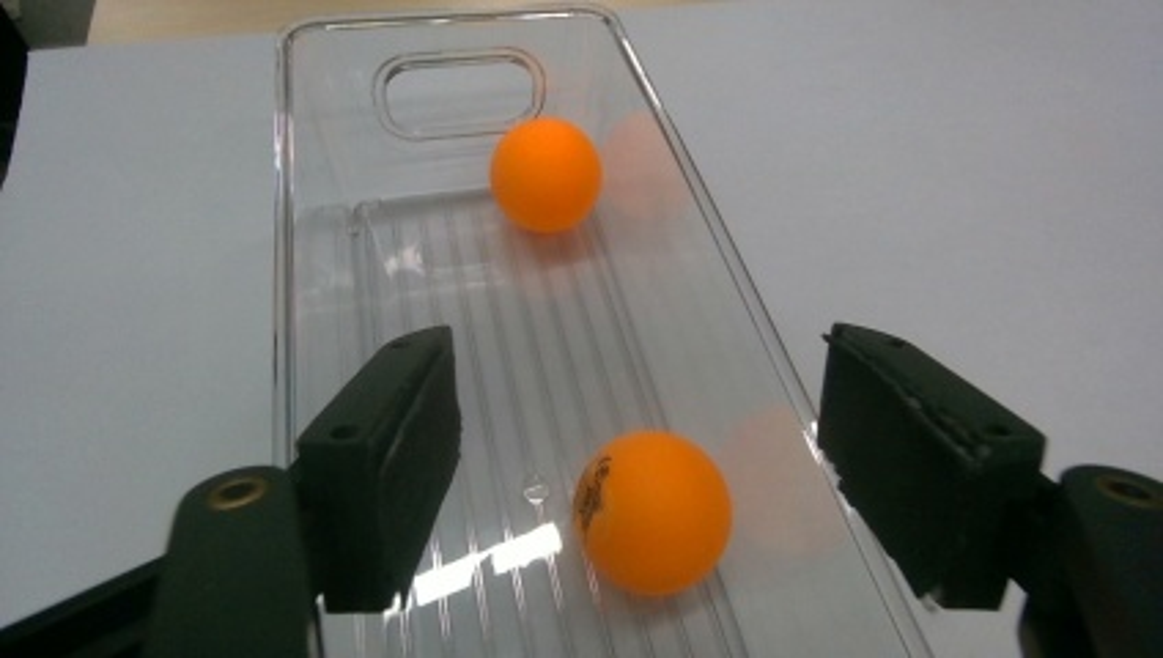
Can you estimate how wide the orange ball @ <651, 497> actually is in mm? Tell me briefly.
Probably around 39 mm.
Estimate how far from the lens the orange ball @ <651, 497> is. In mm, please. Tell me briefly.
Roughly 140 mm from the viewpoint.
